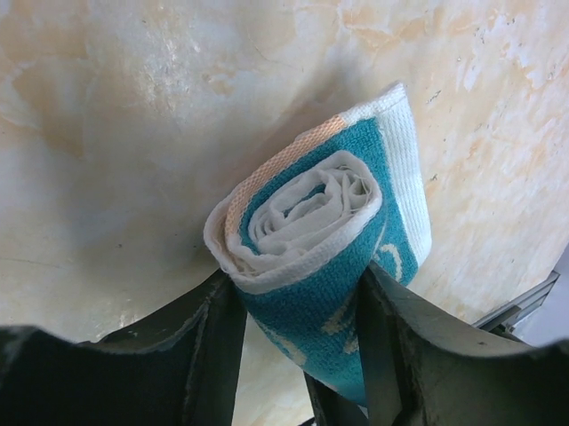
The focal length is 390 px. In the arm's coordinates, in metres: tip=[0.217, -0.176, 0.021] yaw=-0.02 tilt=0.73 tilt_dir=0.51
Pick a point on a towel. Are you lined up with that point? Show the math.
Towel: pixel (324, 212)
Spot straight below the gripper: (275, 244)
Error right in the picture ≈ -0.005 m (measured parallel to the ground, though from here the point appears right of the landing spot)
Error up in the picture ≈ 0.033 m
Picture right, in the arm's axes = (cos(yaw), sin(yaw)) = (cos(-0.02), sin(-0.02)) = (1.000, -0.020)
Picture up, in the arm's axes = (-sin(yaw), cos(yaw)) = (0.020, 1.000)
Move = error right × picture right + error up × picture up = -0.005 × (1.000, -0.020) + 0.033 × (0.020, 1.000) = (-0.004, 0.033) m
Goal = tip + move = (0.217, -0.176) + (-0.004, 0.033) = (0.213, -0.143) m
Length of the move = √((-0.004)² + 0.033²) = 0.033 m
Lined up (within 0.02 m)? 0.033 ≥ 0.02, so no
